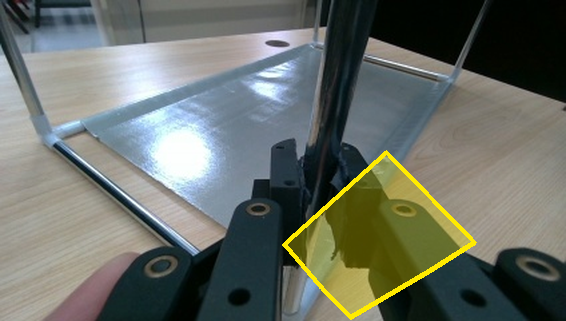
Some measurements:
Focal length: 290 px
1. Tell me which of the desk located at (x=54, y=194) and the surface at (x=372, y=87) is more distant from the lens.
The surface at (x=372, y=87)
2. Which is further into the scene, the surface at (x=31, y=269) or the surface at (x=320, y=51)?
The surface at (x=320, y=51)
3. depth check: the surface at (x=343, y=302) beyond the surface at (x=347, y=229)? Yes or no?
Yes
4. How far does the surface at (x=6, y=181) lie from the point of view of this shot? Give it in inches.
9 in
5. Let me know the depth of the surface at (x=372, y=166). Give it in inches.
11 in
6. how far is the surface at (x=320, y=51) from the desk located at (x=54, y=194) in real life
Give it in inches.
19 in
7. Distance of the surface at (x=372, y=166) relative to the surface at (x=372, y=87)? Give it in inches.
8 in
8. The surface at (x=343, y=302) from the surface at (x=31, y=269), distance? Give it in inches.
7 in
